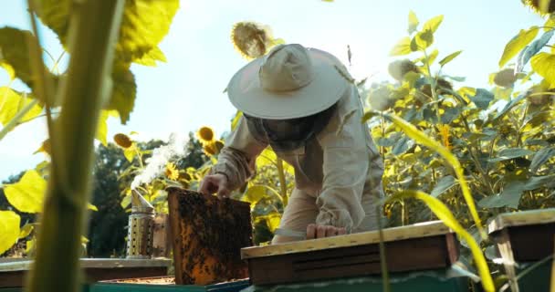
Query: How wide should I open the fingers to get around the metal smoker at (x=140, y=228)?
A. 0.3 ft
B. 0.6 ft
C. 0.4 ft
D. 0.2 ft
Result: A
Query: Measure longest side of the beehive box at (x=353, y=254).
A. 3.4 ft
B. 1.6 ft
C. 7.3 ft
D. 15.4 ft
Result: B
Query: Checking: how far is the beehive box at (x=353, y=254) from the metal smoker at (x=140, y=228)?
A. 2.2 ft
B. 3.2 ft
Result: B
